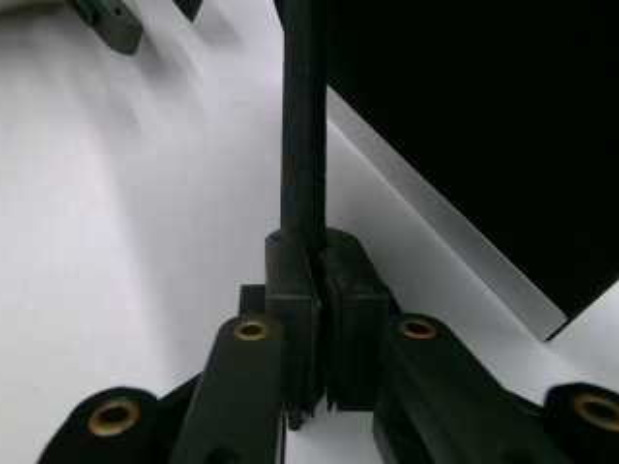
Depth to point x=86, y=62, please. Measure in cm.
24.2 cm
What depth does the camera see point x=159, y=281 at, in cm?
16.3 cm
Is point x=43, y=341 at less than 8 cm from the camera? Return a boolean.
False
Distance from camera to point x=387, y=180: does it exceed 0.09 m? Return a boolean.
True
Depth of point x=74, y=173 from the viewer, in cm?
19.5 cm
